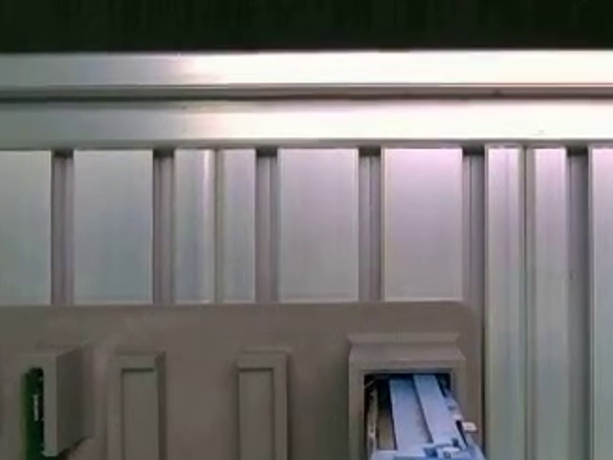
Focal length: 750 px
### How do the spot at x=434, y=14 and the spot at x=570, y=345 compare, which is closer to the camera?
The spot at x=570, y=345 is nearer.

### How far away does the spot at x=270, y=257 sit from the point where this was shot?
Estimated at 0.289 m.

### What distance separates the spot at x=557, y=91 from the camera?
0.277 m, roughly.

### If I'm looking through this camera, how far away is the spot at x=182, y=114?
Roughly 0.291 m from the viewpoint.

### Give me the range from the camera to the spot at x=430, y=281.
I'd estimate 0.282 m.

